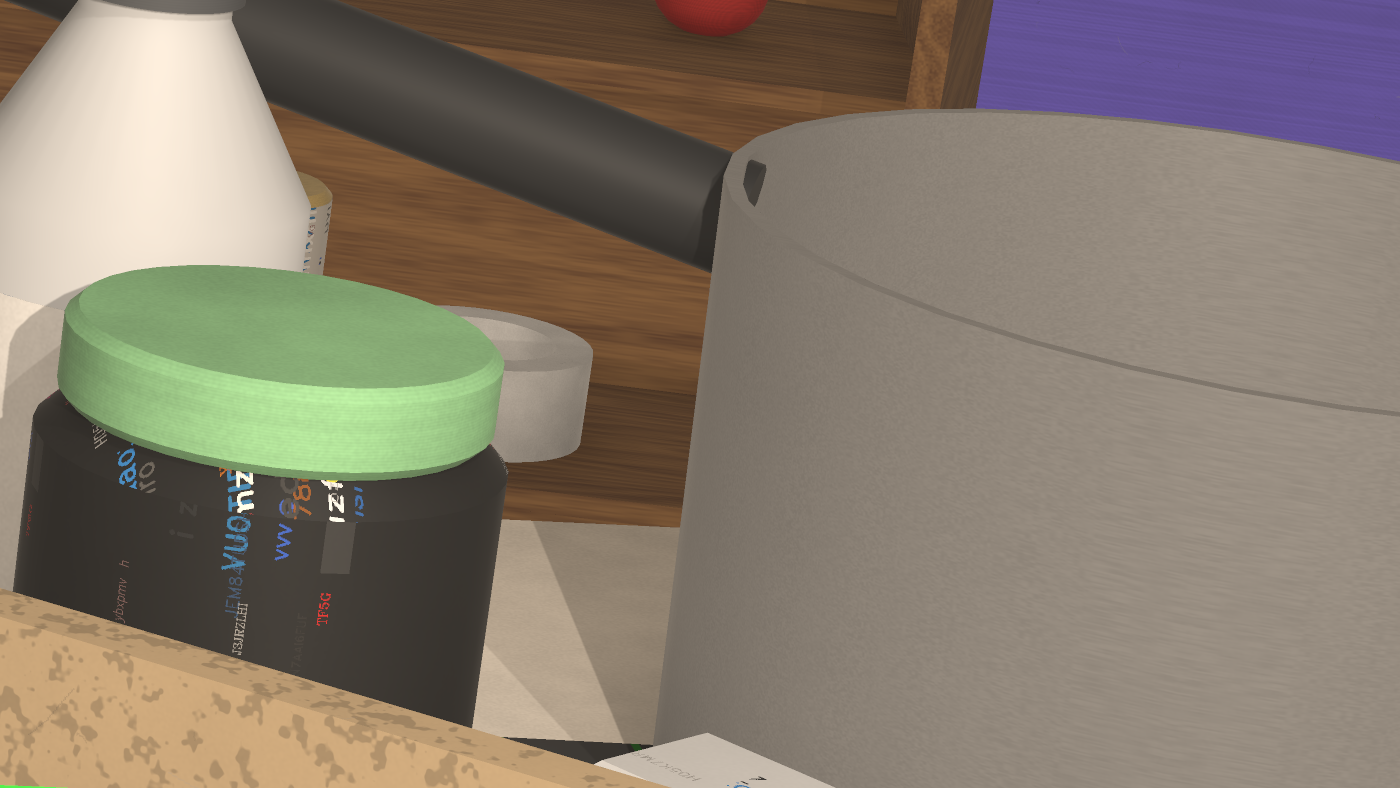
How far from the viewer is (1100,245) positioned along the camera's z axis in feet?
3.305

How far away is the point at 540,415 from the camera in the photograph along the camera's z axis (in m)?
2.579

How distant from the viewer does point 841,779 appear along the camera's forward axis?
0.864 m

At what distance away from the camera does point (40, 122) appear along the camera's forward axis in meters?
0.852

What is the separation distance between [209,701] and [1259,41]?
255.4 centimetres

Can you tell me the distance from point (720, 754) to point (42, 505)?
114 mm

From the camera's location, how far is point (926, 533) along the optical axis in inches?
33.23

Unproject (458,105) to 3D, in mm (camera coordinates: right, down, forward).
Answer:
(-44, -52, 922)

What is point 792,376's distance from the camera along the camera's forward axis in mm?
865

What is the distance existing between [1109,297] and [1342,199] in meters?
0.050

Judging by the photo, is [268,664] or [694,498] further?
[694,498]

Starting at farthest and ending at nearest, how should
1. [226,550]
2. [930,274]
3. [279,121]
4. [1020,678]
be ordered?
[279,121] > [930,274] > [1020,678] > [226,550]

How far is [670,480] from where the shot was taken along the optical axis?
8.494ft

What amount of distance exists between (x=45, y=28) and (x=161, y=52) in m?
1.842

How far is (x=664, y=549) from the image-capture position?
3.534ft

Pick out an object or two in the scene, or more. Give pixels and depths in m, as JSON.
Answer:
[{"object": "jar", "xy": [274, 477], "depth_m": 0.786}]

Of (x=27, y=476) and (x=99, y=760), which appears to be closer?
(x=99, y=760)

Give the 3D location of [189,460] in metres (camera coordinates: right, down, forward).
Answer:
(-0.079, 0.010, 0.787)
